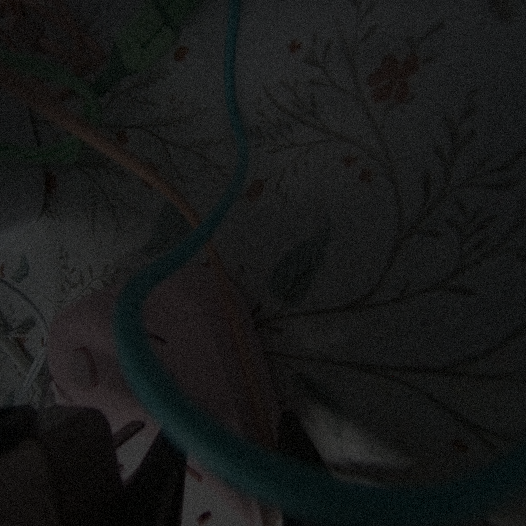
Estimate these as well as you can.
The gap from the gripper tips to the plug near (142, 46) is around 133 mm.
